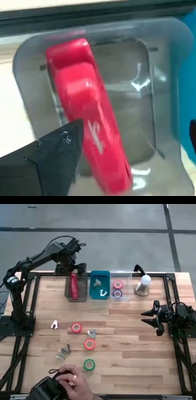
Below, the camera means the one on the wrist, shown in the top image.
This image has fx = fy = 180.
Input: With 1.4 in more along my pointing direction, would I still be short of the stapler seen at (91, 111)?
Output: no
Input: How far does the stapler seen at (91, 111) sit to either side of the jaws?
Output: left by 0.031 m
